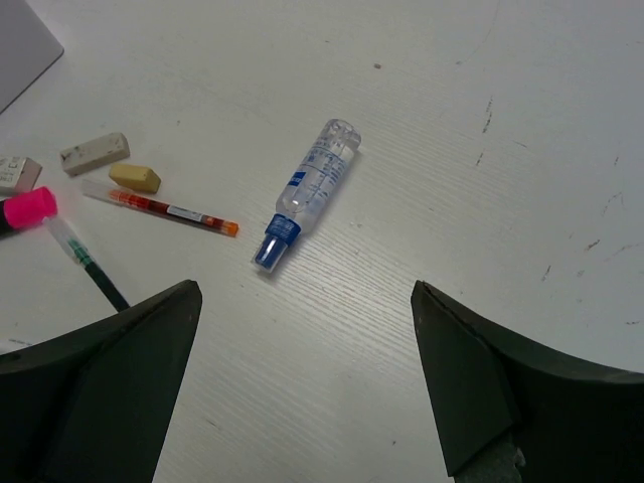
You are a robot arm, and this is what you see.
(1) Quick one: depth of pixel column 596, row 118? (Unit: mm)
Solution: 332 mm.
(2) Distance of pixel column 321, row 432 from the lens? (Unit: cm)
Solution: 26.2 cm.
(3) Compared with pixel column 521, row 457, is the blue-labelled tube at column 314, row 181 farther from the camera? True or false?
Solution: True.
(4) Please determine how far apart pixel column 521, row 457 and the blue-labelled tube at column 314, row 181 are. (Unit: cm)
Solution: 24.0 cm.
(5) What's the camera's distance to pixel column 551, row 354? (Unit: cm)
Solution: 8.3 cm.
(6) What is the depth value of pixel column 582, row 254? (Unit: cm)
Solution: 29.4 cm.
